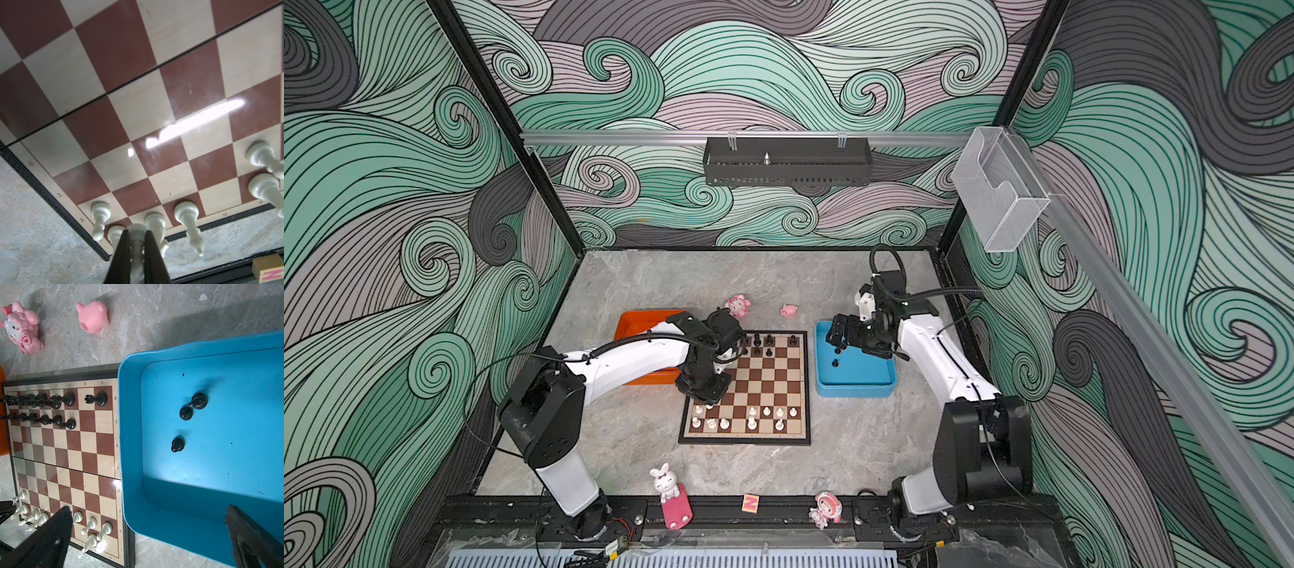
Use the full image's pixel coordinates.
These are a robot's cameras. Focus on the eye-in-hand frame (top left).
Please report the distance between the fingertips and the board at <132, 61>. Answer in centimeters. 9.2 cm
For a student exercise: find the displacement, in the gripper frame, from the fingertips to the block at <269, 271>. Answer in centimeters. right by 16.3 cm; down by 12.4 cm; forward by 4.4 cm
